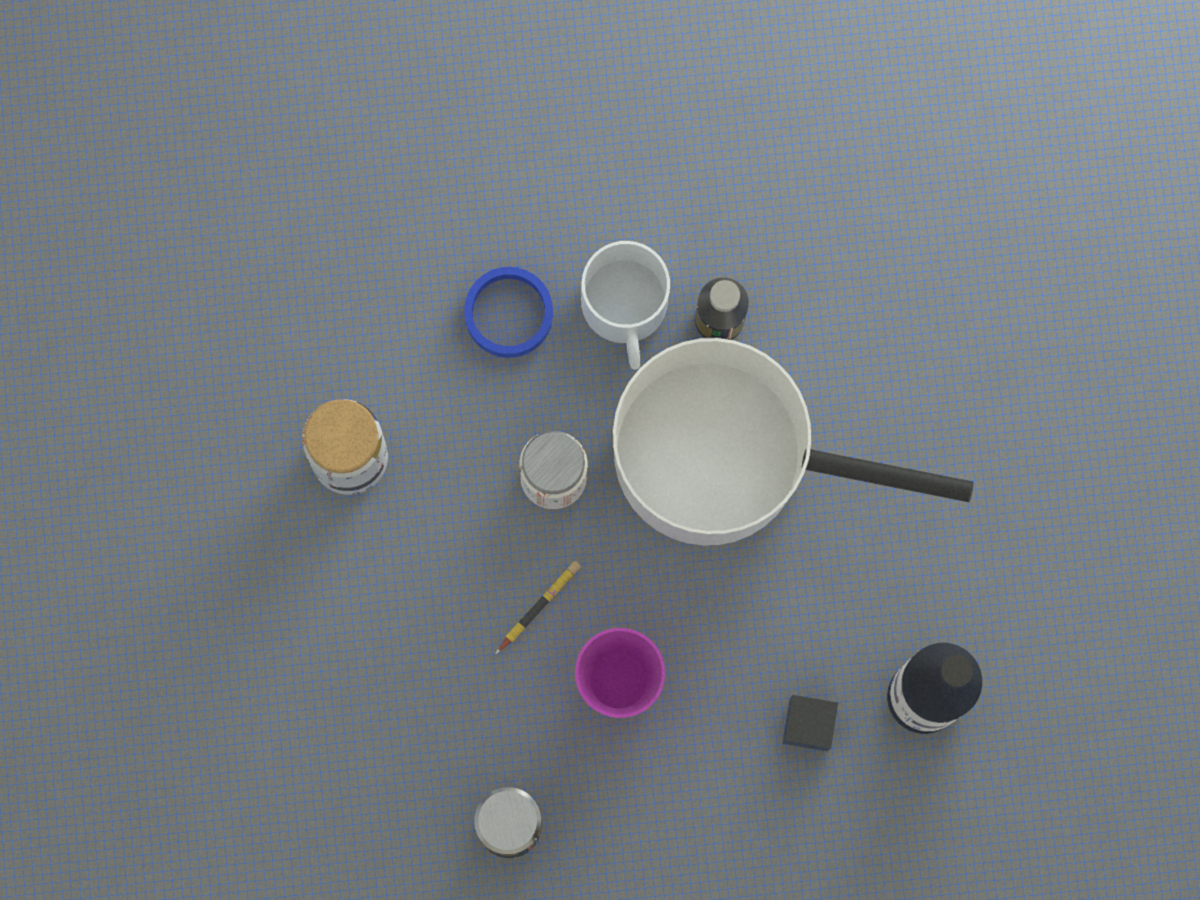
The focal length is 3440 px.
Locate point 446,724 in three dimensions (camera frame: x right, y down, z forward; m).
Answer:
(-0.158, 0.282, 3.530)

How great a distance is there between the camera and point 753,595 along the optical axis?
3554mm

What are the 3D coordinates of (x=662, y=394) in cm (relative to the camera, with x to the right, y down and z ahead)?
(6.5, -5.8, 358.1)

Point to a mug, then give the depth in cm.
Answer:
(625, 294), 359.7 cm

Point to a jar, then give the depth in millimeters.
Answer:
(553, 469), 3464 millimeters

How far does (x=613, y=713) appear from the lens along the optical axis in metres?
3.449

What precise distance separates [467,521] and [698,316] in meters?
0.320

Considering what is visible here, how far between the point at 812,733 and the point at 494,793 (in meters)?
0.336

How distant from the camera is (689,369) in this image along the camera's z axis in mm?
3586

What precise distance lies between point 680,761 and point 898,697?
247 millimetres

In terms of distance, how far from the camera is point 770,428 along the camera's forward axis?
11.735ft

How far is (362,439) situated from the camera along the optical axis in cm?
342.7

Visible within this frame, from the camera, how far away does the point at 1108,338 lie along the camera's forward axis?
11.811ft

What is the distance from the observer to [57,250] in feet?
11.816

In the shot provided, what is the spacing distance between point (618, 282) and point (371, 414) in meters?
0.322

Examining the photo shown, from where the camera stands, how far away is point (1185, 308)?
360.6cm
